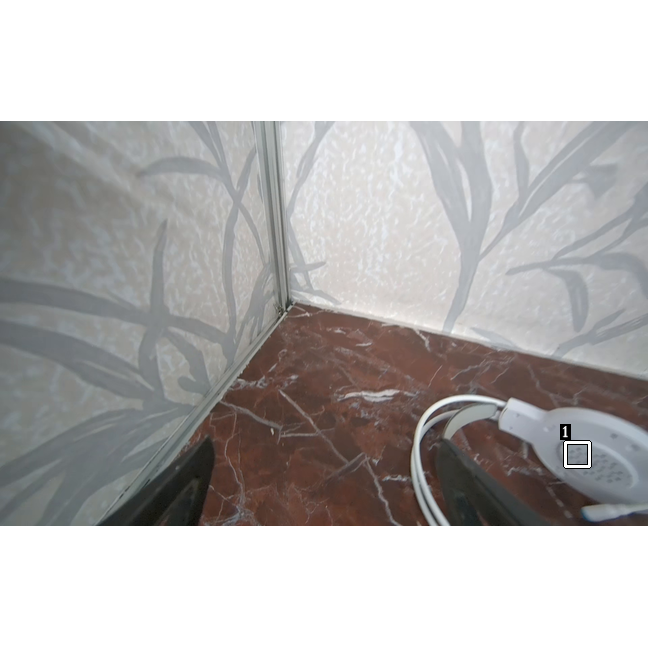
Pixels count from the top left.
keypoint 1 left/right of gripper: right
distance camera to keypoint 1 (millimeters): 243
